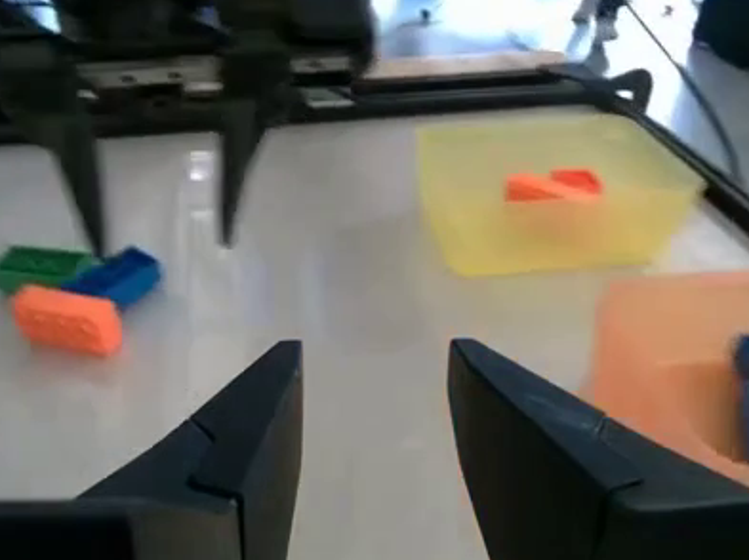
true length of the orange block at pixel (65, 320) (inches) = 2.8
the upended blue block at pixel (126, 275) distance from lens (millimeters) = 426
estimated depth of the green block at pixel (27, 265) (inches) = 17.2
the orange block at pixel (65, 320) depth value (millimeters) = 383
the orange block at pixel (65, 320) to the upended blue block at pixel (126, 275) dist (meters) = 0.056
